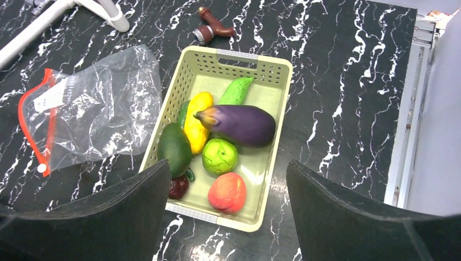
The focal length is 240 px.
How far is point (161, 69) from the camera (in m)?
0.542
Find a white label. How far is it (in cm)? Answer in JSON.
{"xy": [48, 100], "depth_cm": 42.9}
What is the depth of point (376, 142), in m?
0.442
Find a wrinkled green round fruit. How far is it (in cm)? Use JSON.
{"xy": [219, 154], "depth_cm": 39.6}
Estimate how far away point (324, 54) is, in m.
0.514
